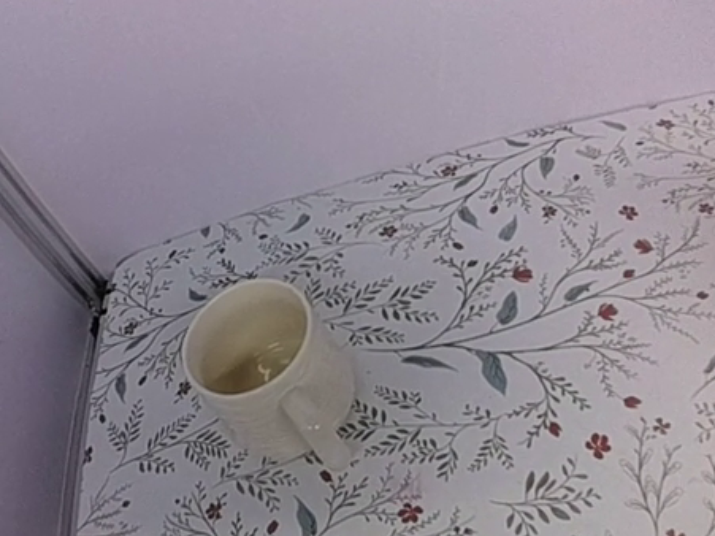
Question: will need to grip the cream mug at (x=263, y=360), how wide is it
Answer in cm. No need to be exact.
Answer: about 8 centimeters

Question: How much length does the cream mug at (x=263, y=360) have? Answer in cm. No need to be exact.
Answer: about 14 centimeters

